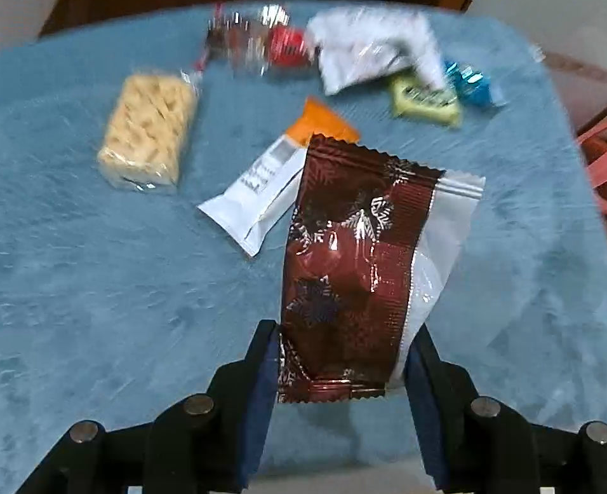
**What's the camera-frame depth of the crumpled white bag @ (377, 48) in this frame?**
27.0 centimeters

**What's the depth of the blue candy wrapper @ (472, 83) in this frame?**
29.2 centimeters

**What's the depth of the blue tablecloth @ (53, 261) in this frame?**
24.9 centimeters

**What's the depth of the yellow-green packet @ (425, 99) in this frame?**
29.3 centimeters

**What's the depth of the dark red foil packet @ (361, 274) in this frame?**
10.7 centimeters

